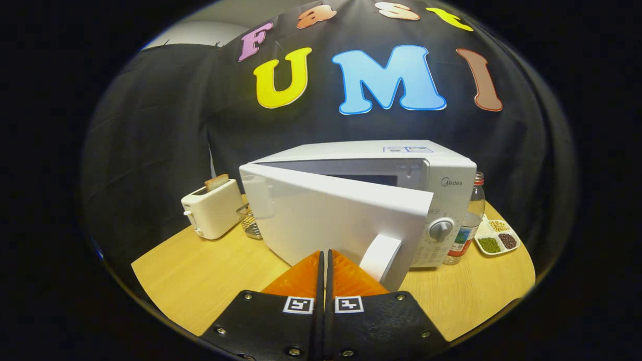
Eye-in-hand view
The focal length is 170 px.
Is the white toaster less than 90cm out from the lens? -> Yes.
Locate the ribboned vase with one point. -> There isn't a ribboned vase in this view.
